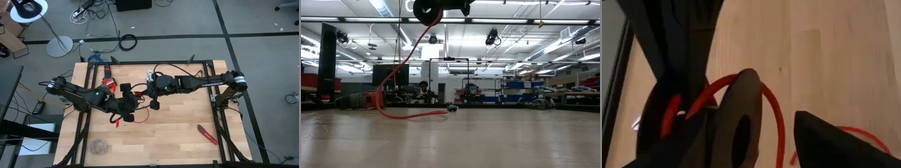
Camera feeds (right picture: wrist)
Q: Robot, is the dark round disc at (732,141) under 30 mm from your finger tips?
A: yep
